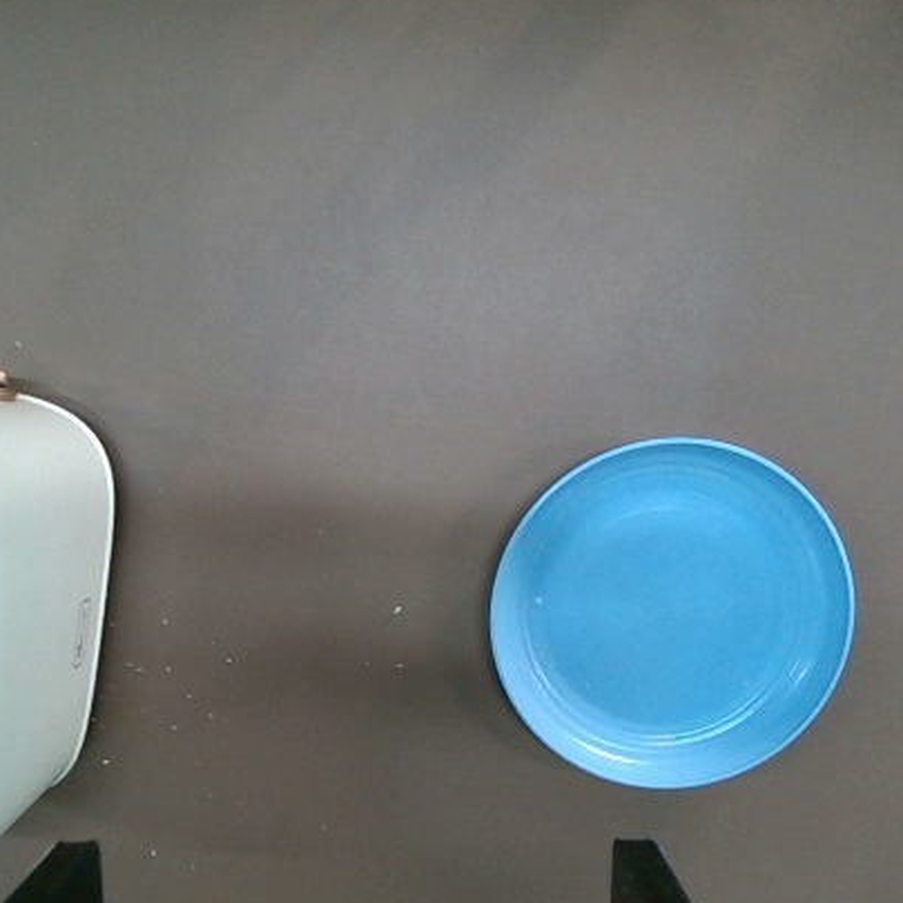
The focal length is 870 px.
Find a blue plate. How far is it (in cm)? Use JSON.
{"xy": [672, 591], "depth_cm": 49.0}
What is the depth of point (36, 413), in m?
0.439
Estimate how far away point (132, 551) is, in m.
0.495
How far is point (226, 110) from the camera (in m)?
0.455
